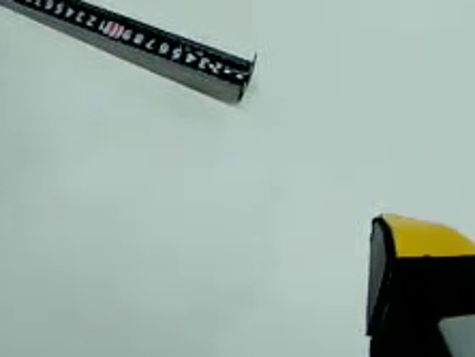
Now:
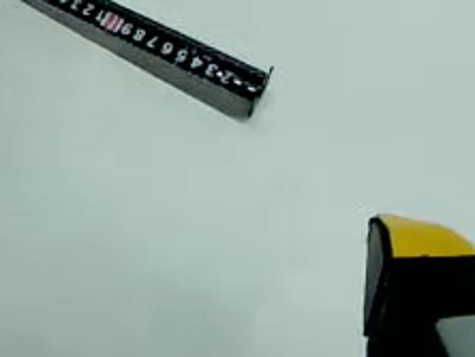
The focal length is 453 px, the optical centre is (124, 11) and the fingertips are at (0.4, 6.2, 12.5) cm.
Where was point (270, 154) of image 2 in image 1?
[260, 131]
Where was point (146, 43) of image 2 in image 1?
[145, 45]
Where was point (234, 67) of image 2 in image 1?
[223, 59]
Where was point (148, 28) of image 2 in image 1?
[146, 32]
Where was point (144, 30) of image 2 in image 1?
[142, 35]
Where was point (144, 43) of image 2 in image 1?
[143, 45]
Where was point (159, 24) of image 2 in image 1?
[155, 28]
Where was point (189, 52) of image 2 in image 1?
[183, 50]
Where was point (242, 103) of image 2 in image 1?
[232, 89]
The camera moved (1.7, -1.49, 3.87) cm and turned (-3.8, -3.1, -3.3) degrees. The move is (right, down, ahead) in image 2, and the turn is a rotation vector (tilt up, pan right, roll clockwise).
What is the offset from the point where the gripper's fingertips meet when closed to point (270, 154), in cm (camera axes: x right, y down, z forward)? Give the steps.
Match in image 1: (260, 131)
Lens distortion: large, but it has little effect on this depth
With the camera's turn undone = (260, 131) rotated by (3.8, 3.1, 3.3) degrees = (278, 109)
Parallax in y = 109 - 154 = -45 px
Pixels from centre = 109 - 11 = 98 px
Depth = (focal length * move down - pixels from centre * move ahead) / parallax = (453 * (-1.49) - 98 * 3.87) / (-45) = (-674.97 - 379.26) / (-45) = -1054.23 / (-45) = 23.4 cm
Right of the camera: about 8.1 cm
Down from the camera: about 8.0 cm
Offset = (right, down, depth) - fingertips = (8.1, 8.0, 23.4) - (0.4, 6.2, 12.5) = (7.7, 1.8, 10.9) cm
Between the fingers? no
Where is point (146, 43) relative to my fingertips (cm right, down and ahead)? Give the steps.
Match in image 1: (145, 45)
Lens distortion: small
With the camera's turn undone = (145, 45) rotated by (3.8, 3.1, 3.3) degrees = (168, 17)
Parallax in y = 17 - 43 = -26 px
Pixels from centre = 17 - 11 = 6 px
Depth = (focal length * move down - pixels from centre * move ahead) / parallax = (453 * (-1.49) - 6 * 3.87) / (-26) = (-674.97 - 23.22) / (-26) = -698.19 / (-26) = 26.9 cm
Right of the camera = (x - centre x) * depth / focal length = (146 - 124) * 26.9 / 453 = 1.3 cm
Down from the camera = (y - centre y) * depth / focal length = (43 - 11) * 26.9 / 453 = 1.9 cm
Offset = (right, down, depth) - fingertips = (1.3, 1.9, 26.9) - (0.4, 6.2, 12.5) = (0.9, -4.3, 14.4) cm
Between the fingers? no
